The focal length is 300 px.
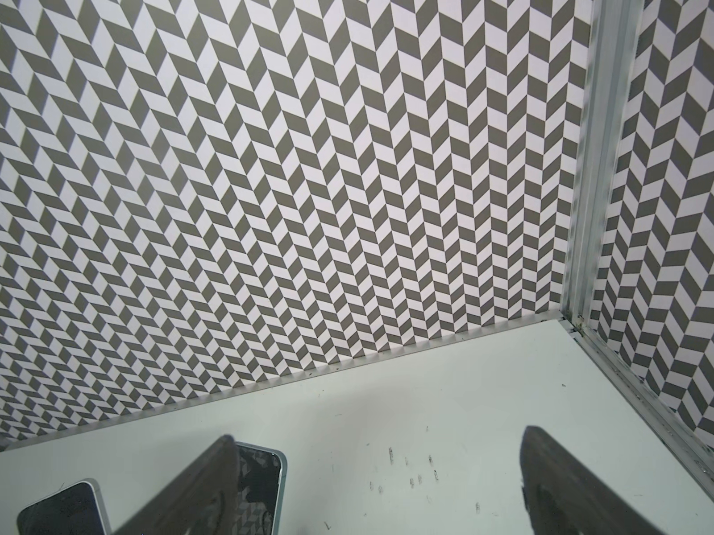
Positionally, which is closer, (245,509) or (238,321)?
(245,509)

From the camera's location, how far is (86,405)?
572mm

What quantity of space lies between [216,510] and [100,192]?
1.523 feet

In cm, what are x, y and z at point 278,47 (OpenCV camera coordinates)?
(-8.7, -22.9, 34.4)

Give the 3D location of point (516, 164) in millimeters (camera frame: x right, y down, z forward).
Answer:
(219, -132, 416)

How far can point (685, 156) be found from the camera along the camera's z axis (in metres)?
0.309

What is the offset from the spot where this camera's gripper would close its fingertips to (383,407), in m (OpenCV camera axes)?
(0.041, 0.146, 0.359)

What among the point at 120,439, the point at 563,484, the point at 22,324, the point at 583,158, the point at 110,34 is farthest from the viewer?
the point at 120,439

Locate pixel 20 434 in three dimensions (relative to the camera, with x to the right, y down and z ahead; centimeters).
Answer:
(-68.2, 31.6, 59.8)

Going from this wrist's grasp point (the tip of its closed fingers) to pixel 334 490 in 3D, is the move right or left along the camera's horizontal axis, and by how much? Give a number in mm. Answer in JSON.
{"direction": "left", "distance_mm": 29}

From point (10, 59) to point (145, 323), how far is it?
13.37 inches

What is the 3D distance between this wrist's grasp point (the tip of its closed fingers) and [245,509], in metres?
0.221

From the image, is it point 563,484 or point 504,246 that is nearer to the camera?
point 563,484

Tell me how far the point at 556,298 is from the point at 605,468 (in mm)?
263

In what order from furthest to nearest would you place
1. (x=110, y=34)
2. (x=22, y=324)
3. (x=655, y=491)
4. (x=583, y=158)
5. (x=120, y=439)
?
(x=120, y=439) > (x=22, y=324) > (x=583, y=158) > (x=110, y=34) > (x=655, y=491)

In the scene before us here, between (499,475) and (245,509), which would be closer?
(499,475)

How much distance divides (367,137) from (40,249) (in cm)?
48.6

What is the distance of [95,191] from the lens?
401mm

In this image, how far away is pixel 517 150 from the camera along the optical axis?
0.408 meters

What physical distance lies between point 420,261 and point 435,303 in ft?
0.277

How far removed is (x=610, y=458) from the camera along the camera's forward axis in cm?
32.8

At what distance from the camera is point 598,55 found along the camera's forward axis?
0.353m

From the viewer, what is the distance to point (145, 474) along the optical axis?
45.7 centimetres

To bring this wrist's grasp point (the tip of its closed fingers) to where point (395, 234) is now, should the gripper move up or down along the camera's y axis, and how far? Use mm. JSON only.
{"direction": "up", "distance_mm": 99}

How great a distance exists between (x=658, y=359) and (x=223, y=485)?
21.29 inches

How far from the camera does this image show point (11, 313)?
474 millimetres

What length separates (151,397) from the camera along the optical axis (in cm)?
57.1
